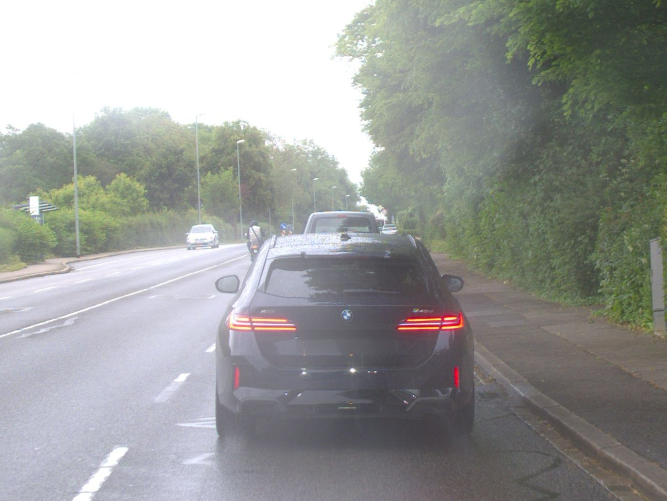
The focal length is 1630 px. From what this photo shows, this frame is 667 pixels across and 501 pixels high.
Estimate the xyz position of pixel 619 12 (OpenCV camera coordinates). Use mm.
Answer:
(3532, -2920, 20129)

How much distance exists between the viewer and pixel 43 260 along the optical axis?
68313mm

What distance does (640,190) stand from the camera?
26524 mm

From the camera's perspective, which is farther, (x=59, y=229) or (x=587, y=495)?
(x=59, y=229)

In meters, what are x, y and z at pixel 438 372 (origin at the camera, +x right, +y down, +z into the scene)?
(0.69, 0.80, 10.80)

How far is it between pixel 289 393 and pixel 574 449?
1903mm

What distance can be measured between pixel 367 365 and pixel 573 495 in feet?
5.19

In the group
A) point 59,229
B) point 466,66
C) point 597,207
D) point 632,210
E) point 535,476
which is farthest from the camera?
point 59,229

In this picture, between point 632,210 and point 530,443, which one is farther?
point 632,210

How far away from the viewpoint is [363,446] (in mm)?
10795

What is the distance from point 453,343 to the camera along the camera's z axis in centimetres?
1079

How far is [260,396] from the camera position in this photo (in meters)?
10.8

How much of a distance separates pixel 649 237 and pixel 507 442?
10.3 metres

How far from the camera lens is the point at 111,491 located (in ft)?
32.2

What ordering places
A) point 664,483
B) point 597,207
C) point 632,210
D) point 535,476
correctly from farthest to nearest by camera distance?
point 597,207 → point 632,210 → point 535,476 → point 664,483

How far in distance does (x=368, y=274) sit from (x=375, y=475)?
131 cm

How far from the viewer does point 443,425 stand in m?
10.7

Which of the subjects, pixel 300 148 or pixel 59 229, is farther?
pixel 59 229

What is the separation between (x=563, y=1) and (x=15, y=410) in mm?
8674

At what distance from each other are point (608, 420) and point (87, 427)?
4071 mm

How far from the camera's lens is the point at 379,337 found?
1072 cm

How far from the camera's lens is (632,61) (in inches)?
820

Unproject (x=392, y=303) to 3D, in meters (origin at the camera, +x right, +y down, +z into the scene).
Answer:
(0.39, 0.35, 10.81)
